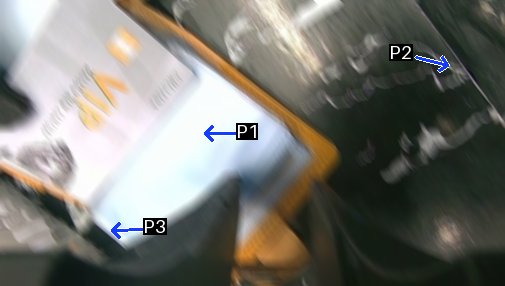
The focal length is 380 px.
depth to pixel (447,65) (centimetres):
12.2
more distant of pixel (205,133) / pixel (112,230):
pixel (112,230)
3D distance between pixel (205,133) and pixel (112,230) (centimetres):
7.2
